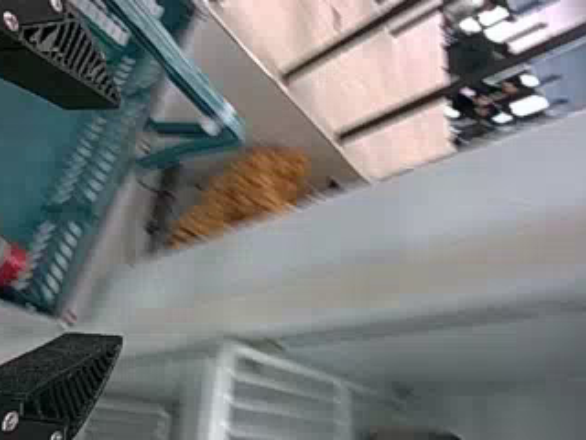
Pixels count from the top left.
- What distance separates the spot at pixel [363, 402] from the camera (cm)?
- 43.4 cm
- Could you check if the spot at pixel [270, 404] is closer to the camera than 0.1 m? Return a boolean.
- false
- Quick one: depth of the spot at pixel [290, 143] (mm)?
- 1205 mm
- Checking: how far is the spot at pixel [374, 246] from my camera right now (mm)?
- 178 mm
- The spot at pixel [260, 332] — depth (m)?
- 0.272 m
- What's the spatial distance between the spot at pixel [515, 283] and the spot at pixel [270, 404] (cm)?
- 19.3 cm
